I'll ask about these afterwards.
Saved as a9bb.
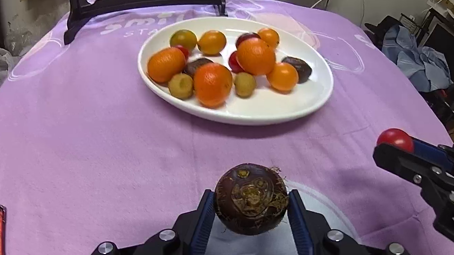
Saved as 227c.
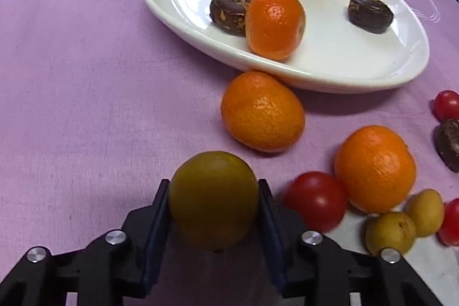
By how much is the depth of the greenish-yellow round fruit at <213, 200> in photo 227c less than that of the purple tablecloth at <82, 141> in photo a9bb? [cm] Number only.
7
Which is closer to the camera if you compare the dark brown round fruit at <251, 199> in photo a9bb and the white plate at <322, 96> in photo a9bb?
dark brown round fruit
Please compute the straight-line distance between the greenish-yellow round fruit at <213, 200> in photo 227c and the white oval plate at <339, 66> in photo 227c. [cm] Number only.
14
